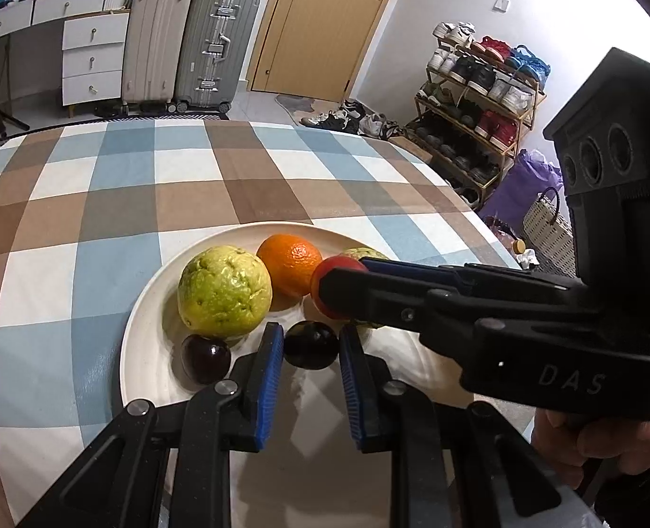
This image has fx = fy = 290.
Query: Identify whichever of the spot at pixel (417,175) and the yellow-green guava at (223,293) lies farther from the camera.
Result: The spot at pixel (417,175)
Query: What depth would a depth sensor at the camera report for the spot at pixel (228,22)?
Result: Approx. 1087mm
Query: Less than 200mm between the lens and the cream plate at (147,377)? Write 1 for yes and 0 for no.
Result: 1
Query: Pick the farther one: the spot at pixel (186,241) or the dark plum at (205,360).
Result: The spot at pixel (186,241)
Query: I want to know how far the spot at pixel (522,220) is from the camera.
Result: Approx. 1245mm
